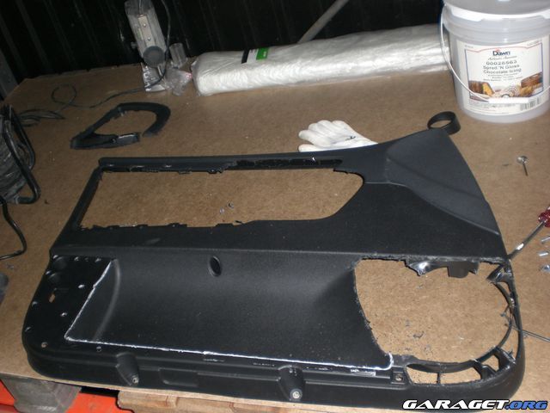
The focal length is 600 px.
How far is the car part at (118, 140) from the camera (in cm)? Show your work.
Edge pixels: (70, 142), (170, 109)
Actual span ≈ 31.3 cm
Span in pixels = √((170 - 70)² + (142 - 109)²) = 105 px
Depth = focal length × actual span / span in pixels = 600 × 31.3 / 105 = 178.9 cm
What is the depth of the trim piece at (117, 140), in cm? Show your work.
Edge pixels: (70, 142), (170, 109)
Actual span ≈ 31.2 cm
Span in pixels = √((170 - 70)² + (142 - 109)²) = 105 px
Depth = focal length × actual span / span in pixels = 600 × 31.2 / 105 = 178.3 cm
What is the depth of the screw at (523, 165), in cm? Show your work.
Edge pixels: (524, 155), (525, 175)
Actual span ≈ 4.1 cm
Span in pixels = √((525 - 524)² + (175 - 155)²) = 20 px
Depth = focal length × actual span / span in pixels = 600 × 4.1 / 20 = 123.0 cm
